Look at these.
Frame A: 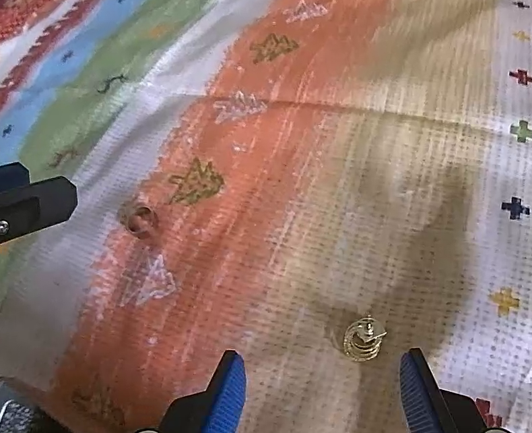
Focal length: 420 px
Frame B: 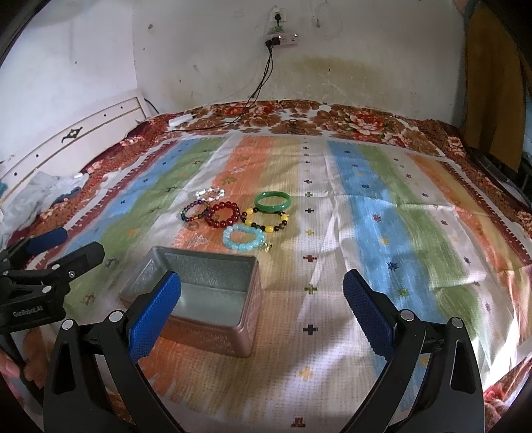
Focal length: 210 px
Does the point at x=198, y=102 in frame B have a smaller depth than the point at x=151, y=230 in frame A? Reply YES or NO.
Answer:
NO
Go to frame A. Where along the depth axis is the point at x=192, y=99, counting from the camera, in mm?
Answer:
308 mm
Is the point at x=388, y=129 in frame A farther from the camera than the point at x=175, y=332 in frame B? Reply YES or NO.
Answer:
YES
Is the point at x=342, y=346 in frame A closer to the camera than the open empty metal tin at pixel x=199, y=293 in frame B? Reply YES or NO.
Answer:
YES
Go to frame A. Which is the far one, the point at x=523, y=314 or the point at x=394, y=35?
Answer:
The point at x=394, y=35
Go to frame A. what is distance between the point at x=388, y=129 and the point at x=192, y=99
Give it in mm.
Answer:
150 mm
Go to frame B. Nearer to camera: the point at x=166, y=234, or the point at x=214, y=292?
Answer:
The point at x=214, y=292
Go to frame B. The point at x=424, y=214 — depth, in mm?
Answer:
358 mm
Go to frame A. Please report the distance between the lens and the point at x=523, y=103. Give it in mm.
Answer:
226 mm
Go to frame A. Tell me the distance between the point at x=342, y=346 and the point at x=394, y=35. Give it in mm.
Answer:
239 mm
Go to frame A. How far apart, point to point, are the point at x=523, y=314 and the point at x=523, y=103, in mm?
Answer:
145 mm
